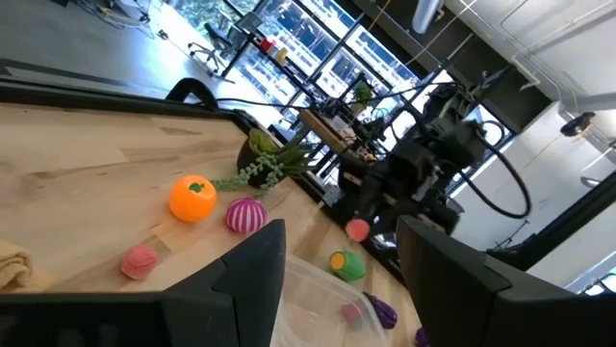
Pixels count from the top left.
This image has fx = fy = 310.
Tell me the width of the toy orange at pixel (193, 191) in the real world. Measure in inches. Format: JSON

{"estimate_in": 1.9}

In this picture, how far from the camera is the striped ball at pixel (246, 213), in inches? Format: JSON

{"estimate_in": 16.2}

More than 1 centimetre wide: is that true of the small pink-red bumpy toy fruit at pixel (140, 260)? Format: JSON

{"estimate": true}

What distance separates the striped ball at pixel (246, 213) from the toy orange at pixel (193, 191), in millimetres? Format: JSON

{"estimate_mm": 83}

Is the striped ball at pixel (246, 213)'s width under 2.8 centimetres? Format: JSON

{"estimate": false}

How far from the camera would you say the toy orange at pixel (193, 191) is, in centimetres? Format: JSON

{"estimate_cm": 35.0}

